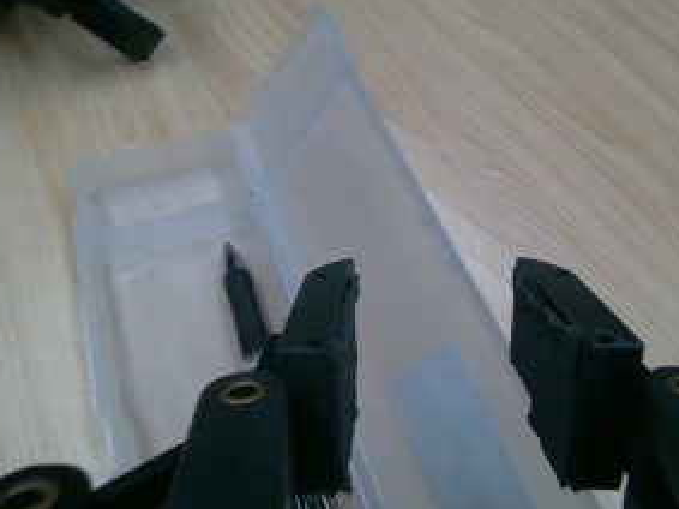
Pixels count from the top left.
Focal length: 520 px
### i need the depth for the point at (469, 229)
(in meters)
0.243m

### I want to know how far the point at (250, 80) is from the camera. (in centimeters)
29.8cm

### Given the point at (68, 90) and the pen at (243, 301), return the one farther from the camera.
the point at (68, 90)

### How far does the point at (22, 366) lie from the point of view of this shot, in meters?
0.208m

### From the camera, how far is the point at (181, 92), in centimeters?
29.2cm

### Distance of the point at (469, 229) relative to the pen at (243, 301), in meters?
0.108m

